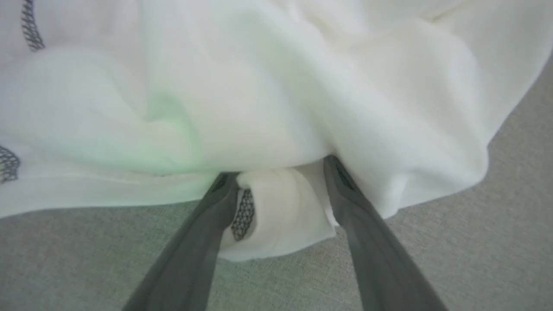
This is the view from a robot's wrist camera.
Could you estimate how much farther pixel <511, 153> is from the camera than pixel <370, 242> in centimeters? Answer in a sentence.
Depth difference is 5.3 cm.

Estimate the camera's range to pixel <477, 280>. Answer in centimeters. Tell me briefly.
Roughly 12.1 cm.

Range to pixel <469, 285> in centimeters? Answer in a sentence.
The depth is 12.1 cm.

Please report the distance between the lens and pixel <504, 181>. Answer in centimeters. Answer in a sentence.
That's 12.2 cm.

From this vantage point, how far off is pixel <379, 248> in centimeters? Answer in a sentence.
Its depth is about 6.8 cm.

